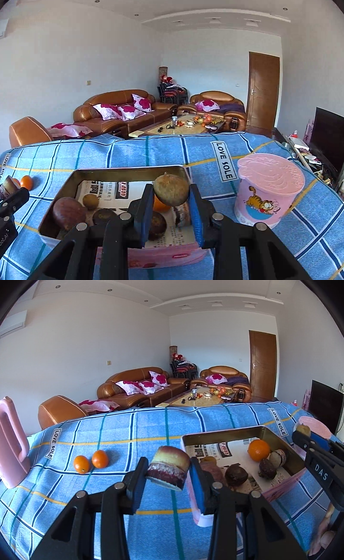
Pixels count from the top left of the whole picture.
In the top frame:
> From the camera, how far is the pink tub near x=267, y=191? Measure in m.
About 0.130 m
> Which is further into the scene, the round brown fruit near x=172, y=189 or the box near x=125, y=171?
The box
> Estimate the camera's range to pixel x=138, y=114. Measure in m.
About 2.519 m
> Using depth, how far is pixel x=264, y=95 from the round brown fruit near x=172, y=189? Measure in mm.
About 4236 mm
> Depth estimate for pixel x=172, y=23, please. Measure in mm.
About 3098 mm
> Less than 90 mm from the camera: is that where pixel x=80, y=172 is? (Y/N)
N
